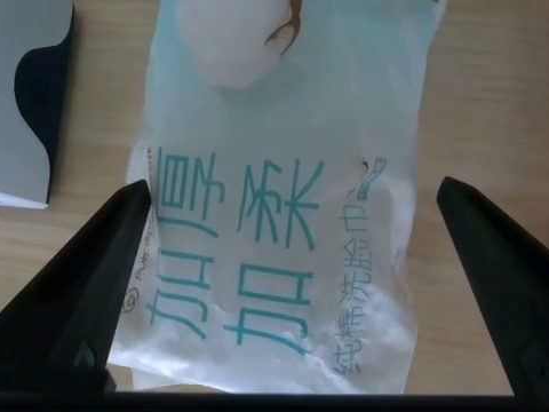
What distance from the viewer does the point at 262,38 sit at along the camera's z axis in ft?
0.352

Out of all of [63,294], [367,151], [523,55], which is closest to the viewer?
[63,294]

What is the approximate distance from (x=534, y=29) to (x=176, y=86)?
15.5cm

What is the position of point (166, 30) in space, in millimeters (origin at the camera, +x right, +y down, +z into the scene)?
(-33, -53, 113)

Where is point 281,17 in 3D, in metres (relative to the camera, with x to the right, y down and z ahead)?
(0.002, -0.054, 0.107)

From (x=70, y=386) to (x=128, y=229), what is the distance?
0.163 ft

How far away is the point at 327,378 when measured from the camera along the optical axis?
109 mm

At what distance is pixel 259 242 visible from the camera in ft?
0.359

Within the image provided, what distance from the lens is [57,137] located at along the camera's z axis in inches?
7.47

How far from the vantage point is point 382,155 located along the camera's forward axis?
0.109m

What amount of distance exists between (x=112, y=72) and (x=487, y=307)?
19.1 centimetres

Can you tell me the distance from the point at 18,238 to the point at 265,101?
0.165 meters

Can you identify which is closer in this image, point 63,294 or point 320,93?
point 63,294

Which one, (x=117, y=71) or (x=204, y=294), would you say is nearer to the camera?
(x=204, y=294)

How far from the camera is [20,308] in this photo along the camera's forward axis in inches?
2.77

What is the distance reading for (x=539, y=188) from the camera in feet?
0.533

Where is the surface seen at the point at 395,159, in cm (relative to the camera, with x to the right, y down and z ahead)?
(3.5, -1.3, 11.0)

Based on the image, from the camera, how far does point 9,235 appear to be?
19.6 cm

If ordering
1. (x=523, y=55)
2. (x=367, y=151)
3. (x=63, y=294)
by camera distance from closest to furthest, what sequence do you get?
(x=63, y=294), (x=367, y=151), (x=523, y=55)

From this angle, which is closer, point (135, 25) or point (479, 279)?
point (479, 279)

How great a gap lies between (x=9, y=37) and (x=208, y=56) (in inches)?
4.12

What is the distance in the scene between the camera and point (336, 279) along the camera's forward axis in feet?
0.354

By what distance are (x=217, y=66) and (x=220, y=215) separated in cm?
4.4
